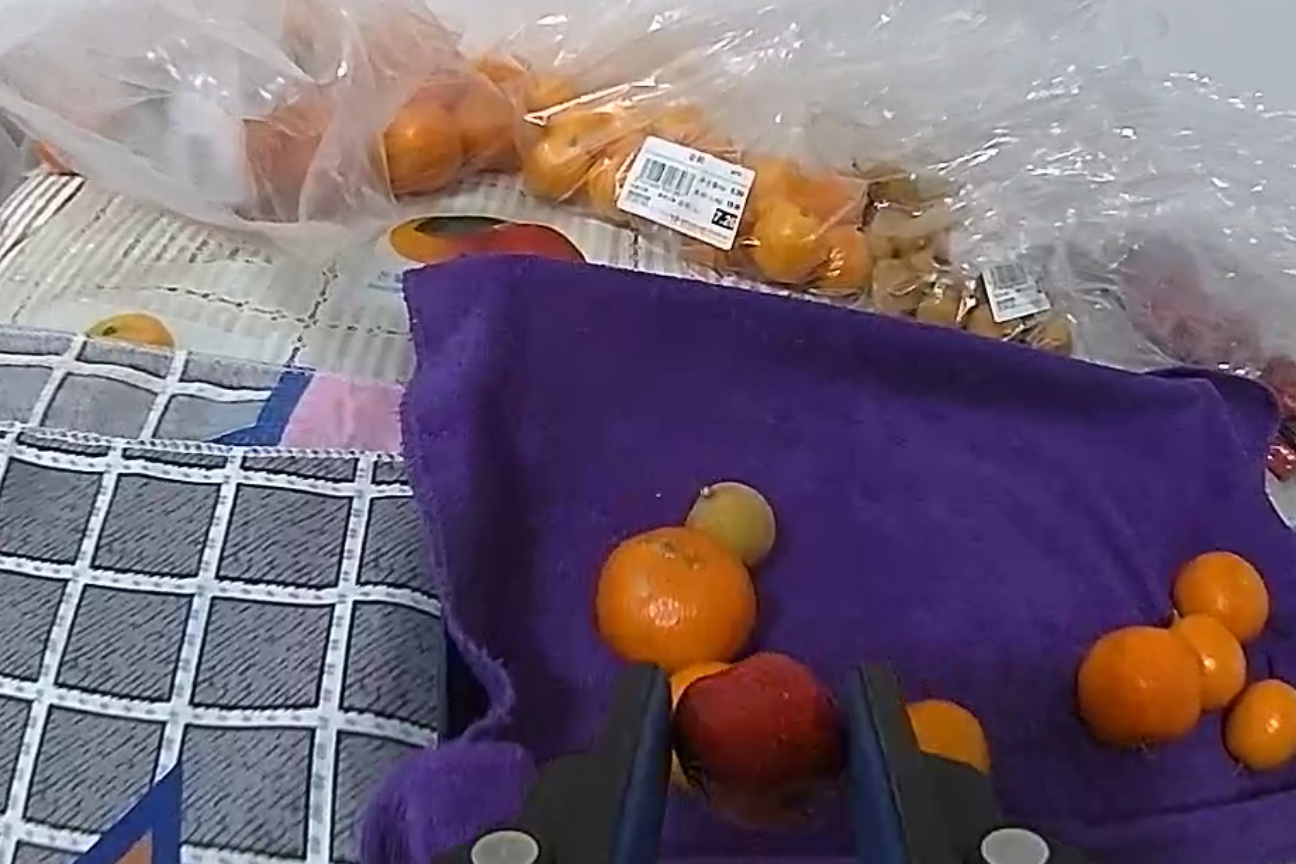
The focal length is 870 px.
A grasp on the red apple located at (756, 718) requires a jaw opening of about 2.2 centimeters.
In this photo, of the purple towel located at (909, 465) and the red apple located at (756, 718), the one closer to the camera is the red apple.
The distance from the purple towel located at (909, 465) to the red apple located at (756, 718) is 22.2 centimeters.
